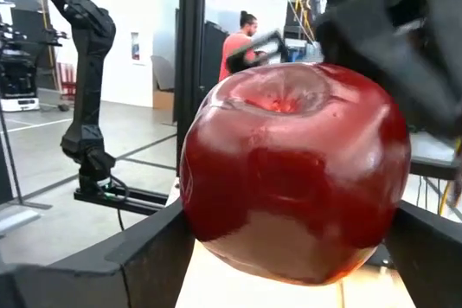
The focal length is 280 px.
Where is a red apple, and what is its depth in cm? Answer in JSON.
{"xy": [295, 160], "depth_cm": 7.0}
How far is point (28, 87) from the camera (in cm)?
428.3
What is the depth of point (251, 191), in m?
0.07
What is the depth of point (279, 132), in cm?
7.3
